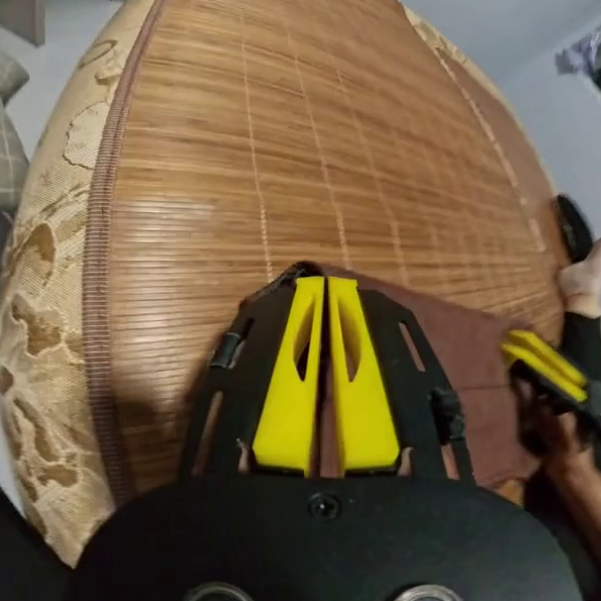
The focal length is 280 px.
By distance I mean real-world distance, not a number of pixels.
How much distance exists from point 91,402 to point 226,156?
202 mm

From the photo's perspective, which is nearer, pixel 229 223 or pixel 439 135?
pixel 229 223

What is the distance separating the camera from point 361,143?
306 mm

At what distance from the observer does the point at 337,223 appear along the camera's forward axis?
25.2cm

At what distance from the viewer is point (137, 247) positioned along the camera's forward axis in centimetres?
16.6

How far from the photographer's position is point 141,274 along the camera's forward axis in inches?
6.45

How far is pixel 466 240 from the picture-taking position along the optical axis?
0.36m

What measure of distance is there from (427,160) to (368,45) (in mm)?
310

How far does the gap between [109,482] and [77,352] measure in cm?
7.7

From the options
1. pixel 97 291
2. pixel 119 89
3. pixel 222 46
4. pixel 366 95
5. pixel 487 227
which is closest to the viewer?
pixel 97 291

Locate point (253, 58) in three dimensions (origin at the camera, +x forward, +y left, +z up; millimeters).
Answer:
(262, 63, 284)

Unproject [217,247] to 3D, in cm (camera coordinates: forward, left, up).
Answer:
(19.3, 5.8, 3.6)

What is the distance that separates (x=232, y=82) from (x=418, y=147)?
287mm

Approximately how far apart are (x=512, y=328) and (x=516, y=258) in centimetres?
20.3

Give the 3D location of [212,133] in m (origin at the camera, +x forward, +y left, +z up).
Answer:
(0.213, 0.077, 0.140)

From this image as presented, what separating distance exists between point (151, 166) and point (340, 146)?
0.659 ft

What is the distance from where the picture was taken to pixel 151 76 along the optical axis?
0.20 meters

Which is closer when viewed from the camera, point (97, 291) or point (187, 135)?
point (97, 291)

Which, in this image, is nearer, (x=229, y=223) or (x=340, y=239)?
(x=229, y=223)

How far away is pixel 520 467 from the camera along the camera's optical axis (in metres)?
0.27

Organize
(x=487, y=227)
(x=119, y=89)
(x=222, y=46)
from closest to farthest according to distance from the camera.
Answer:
1. (x=119, y=89)
2. (x=222, y=46)
3. (x=487, y=227)

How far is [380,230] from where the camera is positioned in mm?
278

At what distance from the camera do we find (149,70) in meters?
0.20
